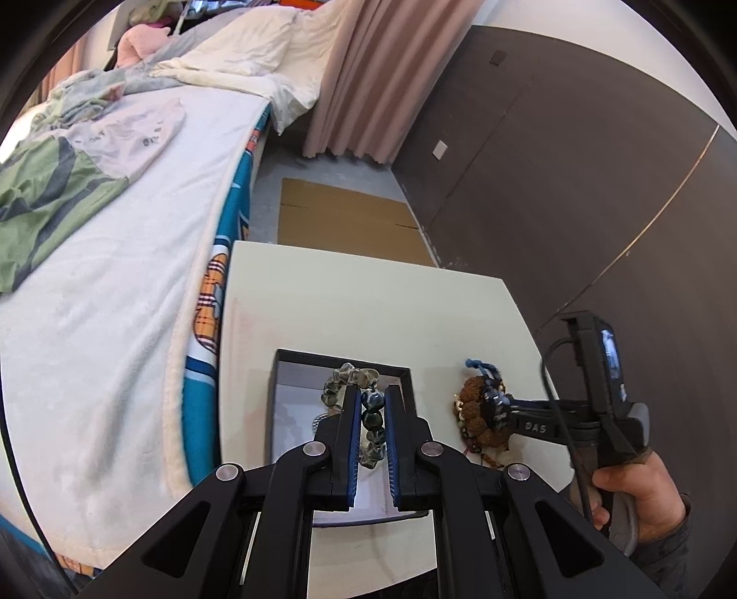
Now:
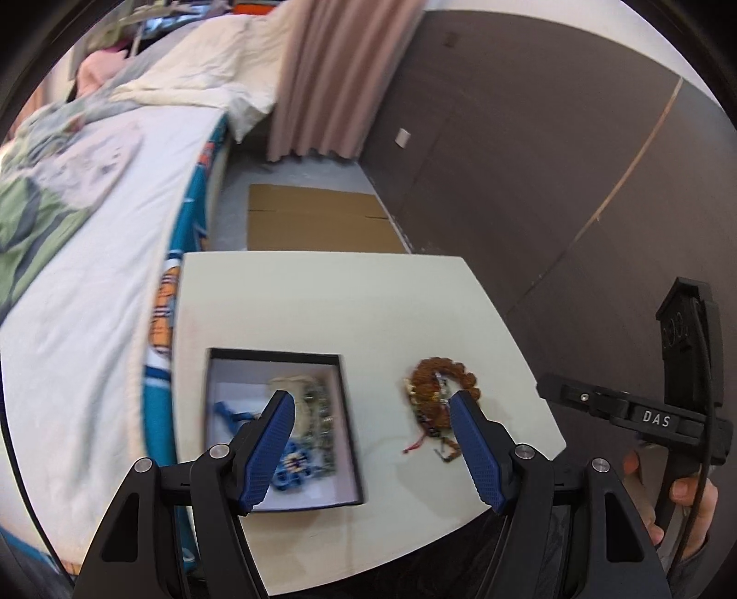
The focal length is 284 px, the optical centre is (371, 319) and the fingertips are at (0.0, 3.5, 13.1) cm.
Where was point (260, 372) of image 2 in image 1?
[323, 377]
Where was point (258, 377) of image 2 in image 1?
[317, 383]
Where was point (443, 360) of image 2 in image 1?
[490, 379]
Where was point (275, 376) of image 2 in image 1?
[336, 383]
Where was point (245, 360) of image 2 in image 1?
[310, 364]
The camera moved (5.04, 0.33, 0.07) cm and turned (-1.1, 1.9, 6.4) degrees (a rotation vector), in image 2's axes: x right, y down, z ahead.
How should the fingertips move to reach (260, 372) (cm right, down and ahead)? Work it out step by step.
Match in image 1: (323, 377)
Lens distortion: too large to triangulate
Depth by eye ≈ 21.9 cm
Right of the camera ≈ -9.1 cm
Down from the camera ≈ 4.3 cm
From the fingertips = (right, down, depth) - fingertips = (-9.1, 4.3, 21.9) - (0.0, 3.5, 13.1) = (-9.1, 0.8, 8.8) cm
Would the fingertips close on that exact spot? no
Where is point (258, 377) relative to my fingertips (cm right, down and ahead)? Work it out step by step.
Match in image 1: (317, 383)
Lens distortion: too large to triangulate
Depth by eye ≈ 22.6 cm
Right of the camera ≈ -9.7 cm
Down from the camera ≈ 4.9 cm
From the fingertips = (right, down, depth) - fingertips = (-9.7, 4.9, 22.6) - (0.0, 3.5, 13.1) = (-9.7, 1.4, 9.5) cm
Would the fingertips close on that exact spot? no
